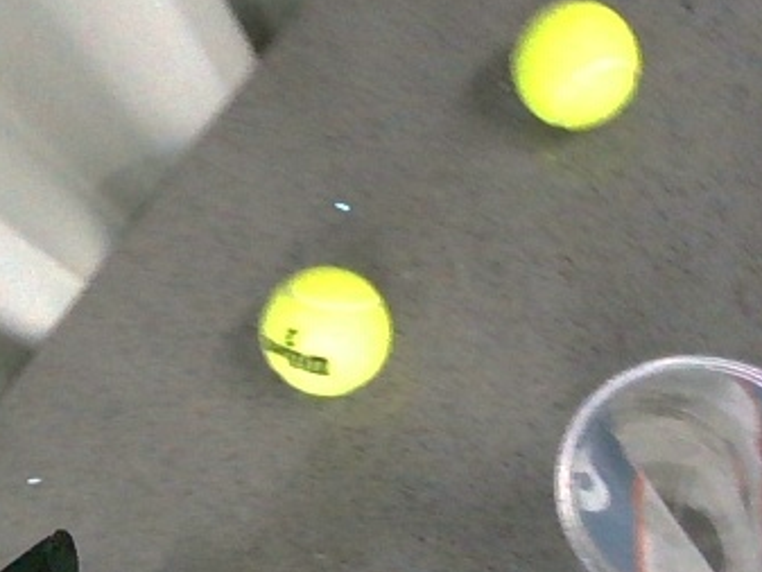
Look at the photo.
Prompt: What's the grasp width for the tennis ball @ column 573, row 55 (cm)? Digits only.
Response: 6.7

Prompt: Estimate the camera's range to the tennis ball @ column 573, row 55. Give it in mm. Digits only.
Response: 481

